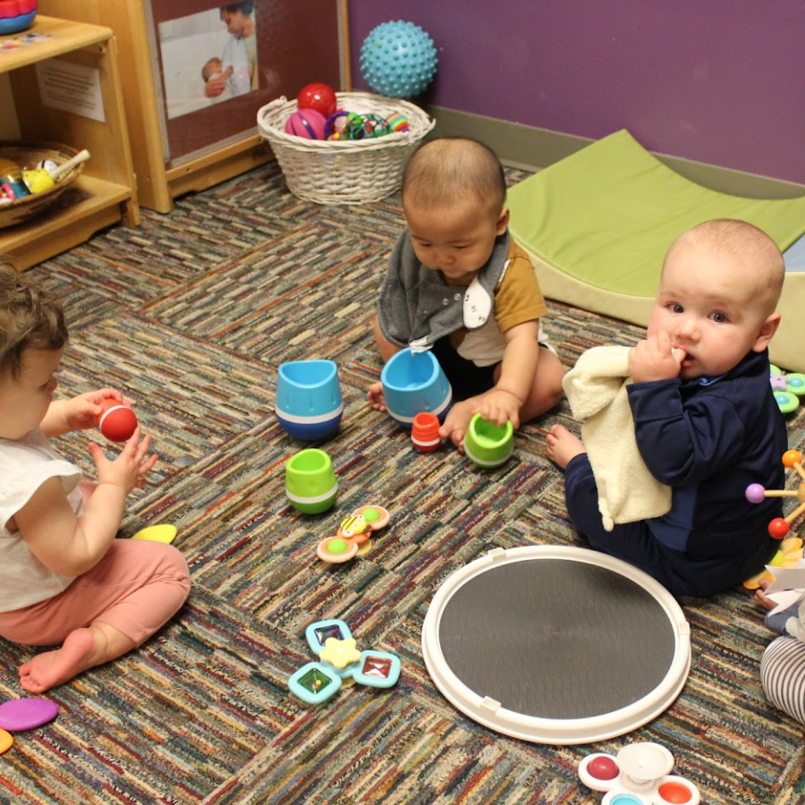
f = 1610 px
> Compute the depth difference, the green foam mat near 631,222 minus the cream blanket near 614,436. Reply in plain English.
About 3.0 ft further away.
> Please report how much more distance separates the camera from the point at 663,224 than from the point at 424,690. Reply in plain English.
My estimate is 3.1 ft.
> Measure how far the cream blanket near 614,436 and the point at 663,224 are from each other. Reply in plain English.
My estimate is 3.3 ft.
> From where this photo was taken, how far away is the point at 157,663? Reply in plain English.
Somewhere near 7.0 ft.
